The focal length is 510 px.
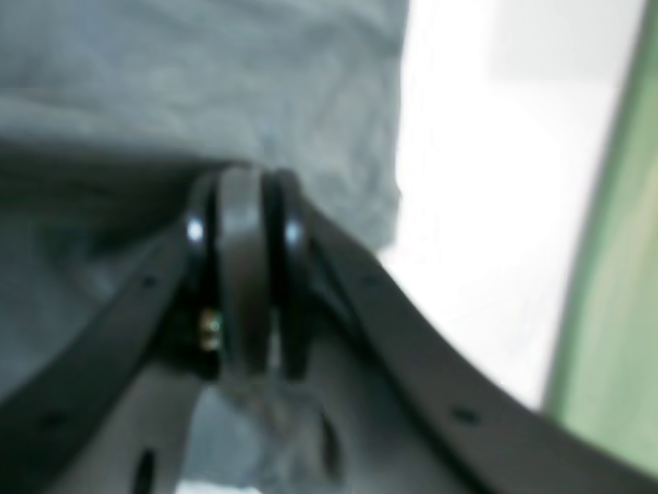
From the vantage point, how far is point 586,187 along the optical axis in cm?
33.7

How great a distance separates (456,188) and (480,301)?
0.211ft

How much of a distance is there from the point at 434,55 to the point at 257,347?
0.735 ft

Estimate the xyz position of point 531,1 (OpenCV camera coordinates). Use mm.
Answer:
(116, -143, 310)

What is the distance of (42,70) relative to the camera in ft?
0.531

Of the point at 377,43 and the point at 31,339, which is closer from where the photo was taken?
the point at 31,339

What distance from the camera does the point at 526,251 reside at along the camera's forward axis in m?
0.310

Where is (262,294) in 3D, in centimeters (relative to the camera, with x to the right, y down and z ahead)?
(-1.3, 0.9, 9.6)

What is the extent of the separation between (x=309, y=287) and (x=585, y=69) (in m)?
0.312

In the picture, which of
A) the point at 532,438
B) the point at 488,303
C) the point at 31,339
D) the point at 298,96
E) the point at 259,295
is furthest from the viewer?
the point at 488,303

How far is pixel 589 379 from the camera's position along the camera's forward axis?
0.334 m

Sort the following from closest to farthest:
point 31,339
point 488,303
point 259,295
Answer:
point 259,295, point 31,339, point 488,303

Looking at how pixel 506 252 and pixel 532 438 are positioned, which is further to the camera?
pixel 506 252

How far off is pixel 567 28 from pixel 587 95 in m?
0.043

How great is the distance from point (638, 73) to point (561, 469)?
14.92 inches

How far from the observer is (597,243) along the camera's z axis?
337mm

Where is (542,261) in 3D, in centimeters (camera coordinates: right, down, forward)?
(12.4, 0.8, 31.8)

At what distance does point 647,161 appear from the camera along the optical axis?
360 millimetres

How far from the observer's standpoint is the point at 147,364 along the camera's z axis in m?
0.065

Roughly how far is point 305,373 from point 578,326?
276 millimetres

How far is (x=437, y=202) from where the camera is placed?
27.8 cm

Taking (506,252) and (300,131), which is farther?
(506,252)

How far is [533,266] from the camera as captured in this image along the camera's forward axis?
1.030ft
